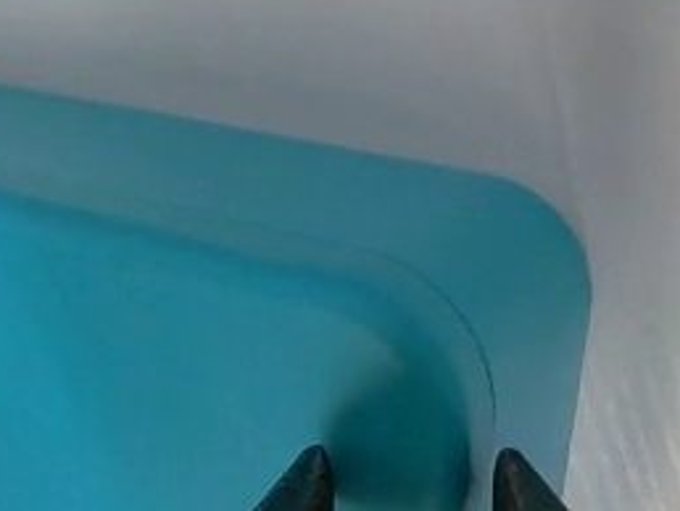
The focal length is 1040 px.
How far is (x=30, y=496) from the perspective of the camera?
0.18 meters

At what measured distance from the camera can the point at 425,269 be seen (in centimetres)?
14.2

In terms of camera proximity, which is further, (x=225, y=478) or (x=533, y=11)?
(x=533, y=11)

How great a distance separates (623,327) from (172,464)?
0.08 metres

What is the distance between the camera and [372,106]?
0.20 metres

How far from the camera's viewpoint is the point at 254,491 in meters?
0.15

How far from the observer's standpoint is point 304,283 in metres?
0.14

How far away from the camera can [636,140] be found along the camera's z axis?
0.18 metres

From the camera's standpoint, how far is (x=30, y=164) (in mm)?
178

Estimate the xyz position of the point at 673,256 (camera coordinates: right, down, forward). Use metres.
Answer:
(0.059, 0.000, 0.178)

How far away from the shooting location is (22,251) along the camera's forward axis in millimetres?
163

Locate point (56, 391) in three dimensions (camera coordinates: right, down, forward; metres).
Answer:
(-0.045, 0.022, 0.167)

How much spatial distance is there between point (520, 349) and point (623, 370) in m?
0.04

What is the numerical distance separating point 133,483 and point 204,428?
20 millimetres

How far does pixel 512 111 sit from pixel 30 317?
89mm

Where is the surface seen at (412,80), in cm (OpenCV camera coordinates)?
(1.4, -3.2, 19.2)

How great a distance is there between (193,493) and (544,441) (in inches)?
2.41

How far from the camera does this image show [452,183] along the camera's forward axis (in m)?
0.18

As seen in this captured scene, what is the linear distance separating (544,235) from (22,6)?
12.6 centimetres

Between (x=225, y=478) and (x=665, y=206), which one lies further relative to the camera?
(x=665, y=206)
